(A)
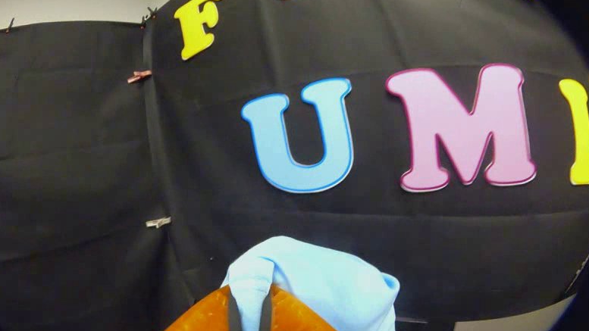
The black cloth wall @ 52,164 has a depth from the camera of 54.9 centimeters.
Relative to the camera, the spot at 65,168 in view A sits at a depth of 59.7 centimeters.
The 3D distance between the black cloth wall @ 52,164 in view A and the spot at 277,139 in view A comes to 79.3 centimeters.
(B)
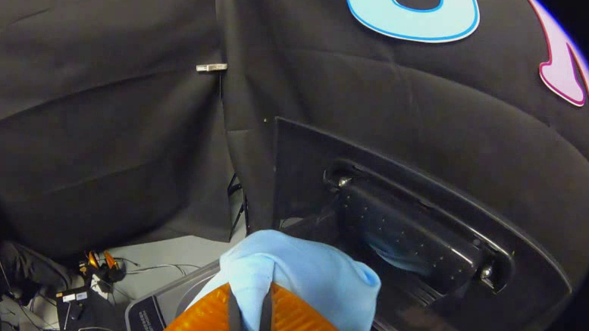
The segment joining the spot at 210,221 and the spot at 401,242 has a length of 98.4 centimeters.
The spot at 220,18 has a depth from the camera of 69.8 centimeters.
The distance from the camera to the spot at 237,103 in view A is 74.1 centimeters.
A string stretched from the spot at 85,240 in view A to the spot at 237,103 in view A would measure 78.5 centimeters.
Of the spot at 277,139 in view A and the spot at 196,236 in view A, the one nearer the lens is the spot at 277,139 in view A.
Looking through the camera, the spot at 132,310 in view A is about 69.3 centimeters away.
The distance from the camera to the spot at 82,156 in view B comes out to 61.9 centimeters.
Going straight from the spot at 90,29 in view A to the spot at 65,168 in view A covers 76.0 centimeters.
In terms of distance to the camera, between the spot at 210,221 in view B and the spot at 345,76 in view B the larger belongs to the spot at 210,221 in view B.
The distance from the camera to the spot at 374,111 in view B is 52.0 centimeters.
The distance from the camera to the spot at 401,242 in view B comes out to 20.3 centimeters.
